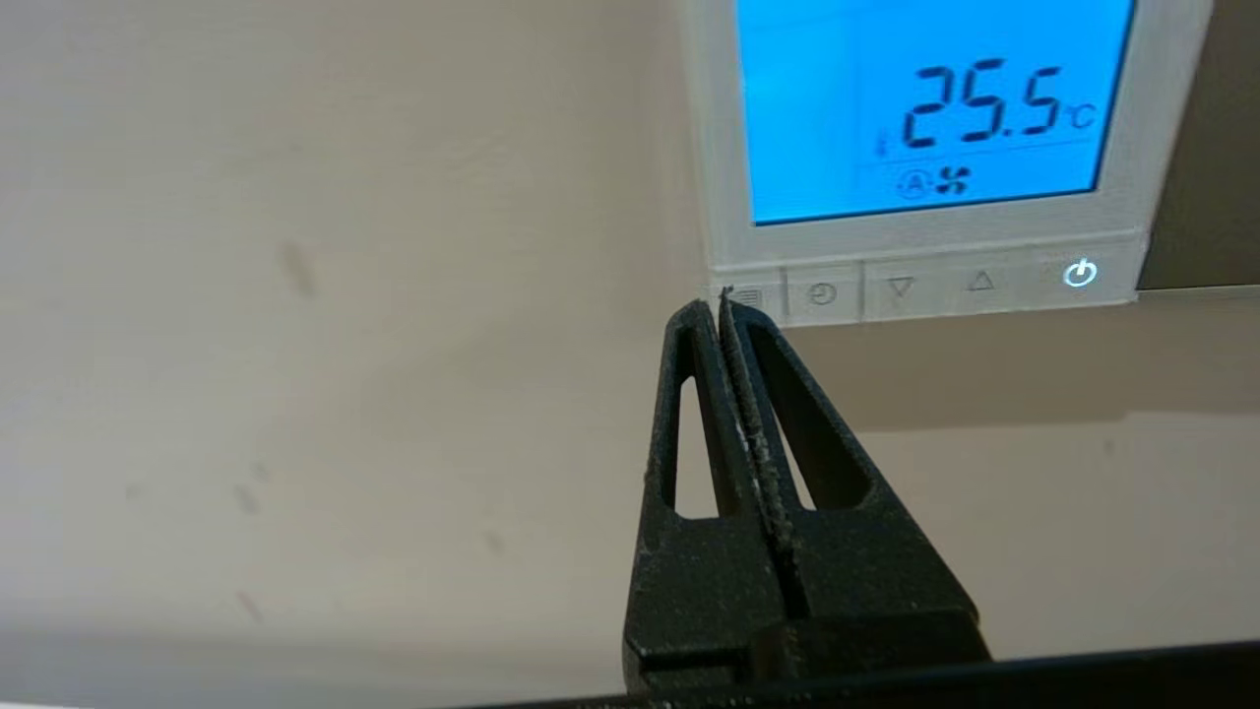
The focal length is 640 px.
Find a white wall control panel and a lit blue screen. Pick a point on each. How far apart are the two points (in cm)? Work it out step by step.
White wall control panel: pixel (925, 234), depth ≈ 12.1 cm
Lit blue screen: pixel (837, 128), depth ≈ 11.4 cm
Gap in the image plane ≈ 2.6 cm
Depth gap = 12.1 - 11.4 = 0.7 cm
Total distance = sqrt(gap in the image plane^2 + depth gap^2) = sqrt(2.6^2 + 0.7^2) = 2.7 cm
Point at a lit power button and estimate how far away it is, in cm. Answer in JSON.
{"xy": [1081, 273], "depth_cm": 11.9}
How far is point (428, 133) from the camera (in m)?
0.143
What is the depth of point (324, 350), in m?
0.179
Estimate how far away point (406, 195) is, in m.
0.152
